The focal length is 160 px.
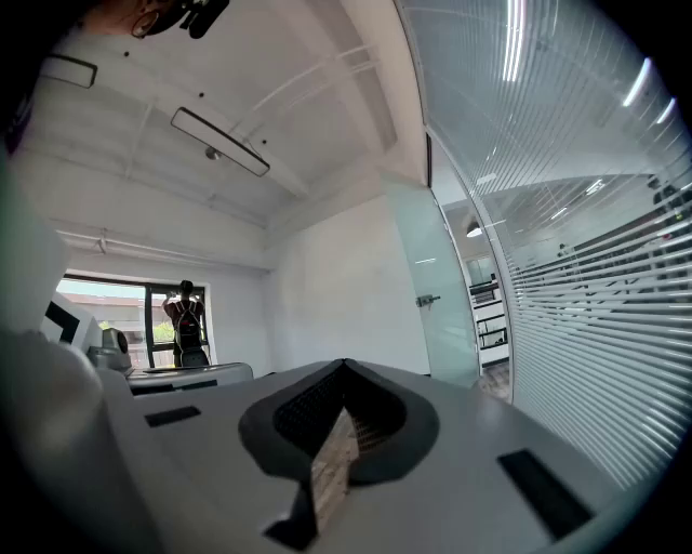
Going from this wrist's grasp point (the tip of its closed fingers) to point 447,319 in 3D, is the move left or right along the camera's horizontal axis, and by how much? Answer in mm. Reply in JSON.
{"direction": "right", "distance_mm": 887}

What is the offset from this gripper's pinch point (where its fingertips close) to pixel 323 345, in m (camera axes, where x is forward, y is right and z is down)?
(2.211, -0.324, 0.976)

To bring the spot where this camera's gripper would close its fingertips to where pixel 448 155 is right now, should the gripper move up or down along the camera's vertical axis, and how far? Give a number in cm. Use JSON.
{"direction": "up", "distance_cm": 94.0}

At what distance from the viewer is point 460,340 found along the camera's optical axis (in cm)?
129.8

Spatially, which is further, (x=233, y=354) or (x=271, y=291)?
(x=271, y=291)

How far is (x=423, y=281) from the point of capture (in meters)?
1.231

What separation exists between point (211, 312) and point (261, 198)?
2.182 meters

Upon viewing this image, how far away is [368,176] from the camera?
236.5 centimetres

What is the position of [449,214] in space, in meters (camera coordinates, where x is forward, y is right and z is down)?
(2.600, 1.895, -1.140)

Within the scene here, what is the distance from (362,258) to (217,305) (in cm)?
240.4

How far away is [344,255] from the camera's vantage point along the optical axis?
2318 mm

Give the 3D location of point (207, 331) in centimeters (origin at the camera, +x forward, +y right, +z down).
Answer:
(203.9, -218.5, 86.3)

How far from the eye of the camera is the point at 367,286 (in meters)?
2.137

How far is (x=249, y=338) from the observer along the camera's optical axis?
2519 mm

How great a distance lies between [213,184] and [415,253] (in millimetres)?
3094

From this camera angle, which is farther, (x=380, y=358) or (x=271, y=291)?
(x=271, y=291)

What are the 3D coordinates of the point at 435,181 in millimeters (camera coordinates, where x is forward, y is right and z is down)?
(1687, 1093, -1172)

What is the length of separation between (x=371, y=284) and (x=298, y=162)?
2262mm

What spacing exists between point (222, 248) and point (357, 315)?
8.074ft

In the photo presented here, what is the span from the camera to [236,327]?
2.381 meters

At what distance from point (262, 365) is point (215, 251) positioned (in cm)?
212.3

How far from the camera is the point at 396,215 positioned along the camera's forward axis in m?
1.314

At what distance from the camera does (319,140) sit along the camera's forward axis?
6.608 feet

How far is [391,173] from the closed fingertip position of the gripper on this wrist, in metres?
1.887
